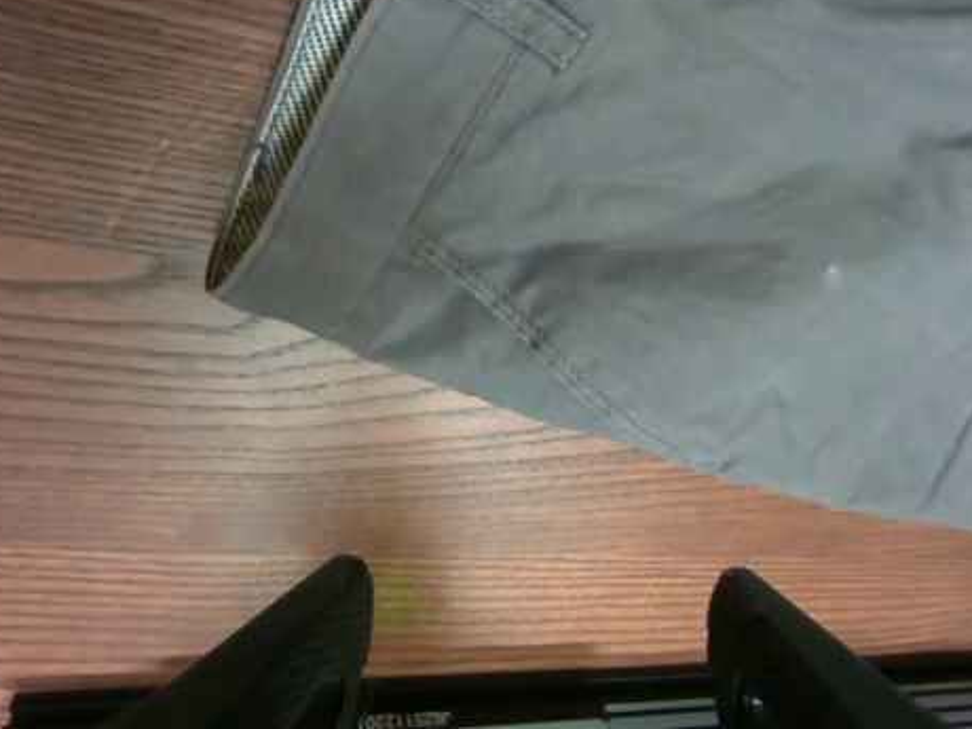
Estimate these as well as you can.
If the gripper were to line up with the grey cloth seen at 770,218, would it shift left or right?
Right.
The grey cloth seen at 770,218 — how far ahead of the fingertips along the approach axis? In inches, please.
Around 5.8 inches.
